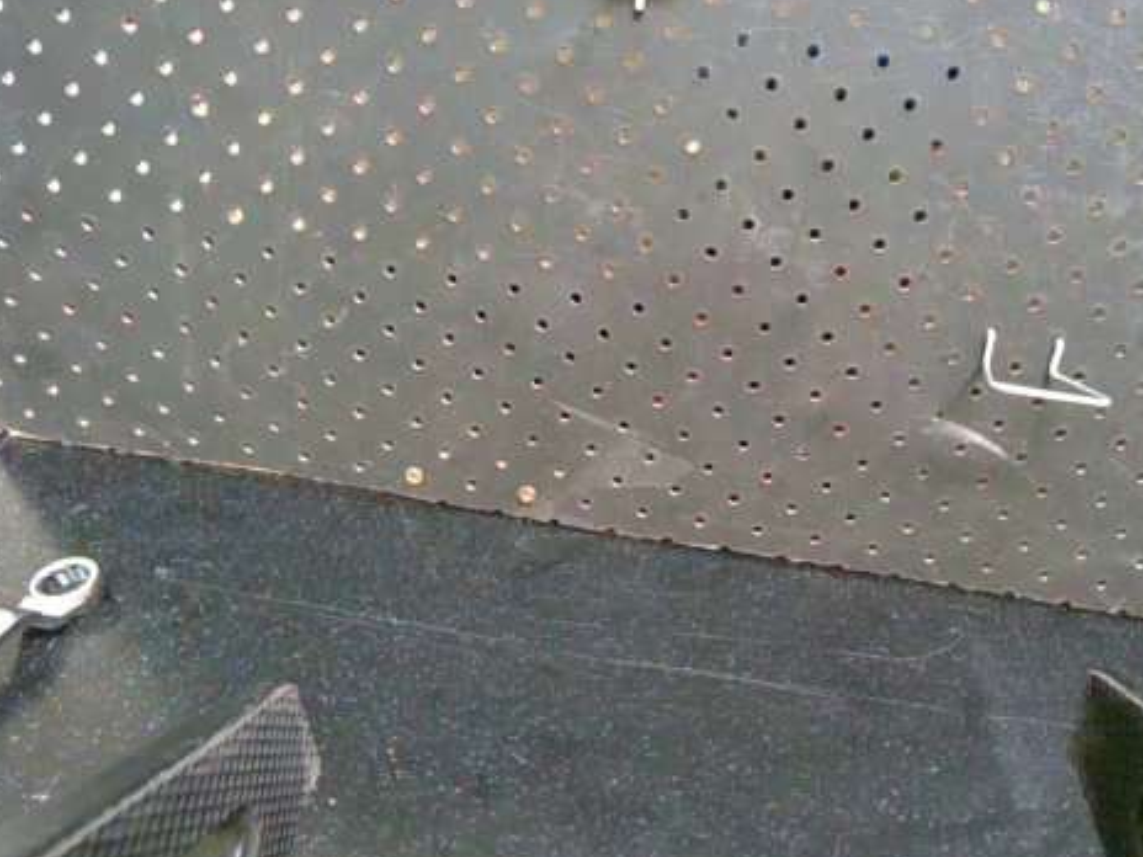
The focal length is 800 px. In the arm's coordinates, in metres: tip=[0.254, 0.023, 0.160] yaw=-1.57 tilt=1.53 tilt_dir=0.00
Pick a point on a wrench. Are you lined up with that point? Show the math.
Wrench: pixel (65, 587)
Going straight down, the gripper lands: below the picture
Offset right in the picture ~ -0.221 m
Offset up in the picture ~ 0.150 m
Picture right, in the arm's axes = (cos(yaw), sin(yaw)) = (cos(-1.57), sin(-1.57)) = (0.001, -1.000)
Picture up, in the arm's axes = (-sin(yaw), cos(yaw)) = (1.000, 0.001)
Move = offset right * picture right + offset up * picture up = -0.221 * (0.001, -1.000) + 0.150 * (1.000, 0.001) = (0.150, 0.221) m
Target = tip + move = (0.254, 0.023) + (0.150, 0.221) = (0.404, 0.244) m
Length of the move = sqrt(0.150**2 + 0.221**2) = 0.267 m
Lined up (within 0.02 m)? 0.267 >= 0.02, so no
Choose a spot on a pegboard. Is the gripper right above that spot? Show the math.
Pegboard: pixel (530, 254)
Going straight down, the gripper lands: below the picture
Offset right in the picture ~ -0.072 m
Offset up in the picture ~ 0.247 m
Picture right, in the arm's axes = (cos(yaw), sin(yaw)) = (cos(-1.57), sin(-1.57)) = (0.001, -1.000)
Picture up, in the arm's axes = (-sin(yaw), cos(yaw)) = (1.000, 0.001)
Move = offset right * picture right + offset up * picture up = -0.072 * (0.001, -1.000) + 0.247 * (1.000, 0.001) = (0.247, 0.072) m
Target = tip + move = (0.254, 0.023) + (0.247, 0.072) = (0.501, 0.095) m
Length of the move = sqrt(0.247**2 + 0.072**2) = 0.257 m
Lined up (within 0.02 m)? 0.257 >= 0.02, so no
